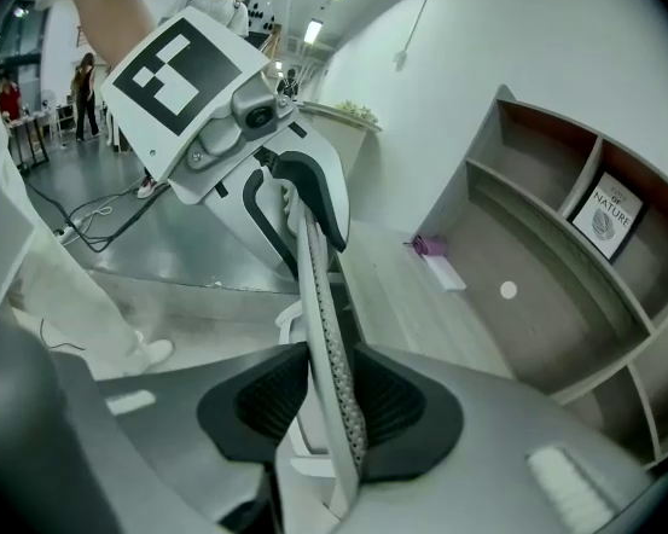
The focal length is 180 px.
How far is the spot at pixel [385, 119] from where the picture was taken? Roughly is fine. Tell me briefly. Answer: Estimated at 98 cm.
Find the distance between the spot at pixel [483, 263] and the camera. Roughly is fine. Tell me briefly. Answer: It's about 48 cm away.
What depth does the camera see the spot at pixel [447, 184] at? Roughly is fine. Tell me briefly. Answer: The depth is 48 cm.
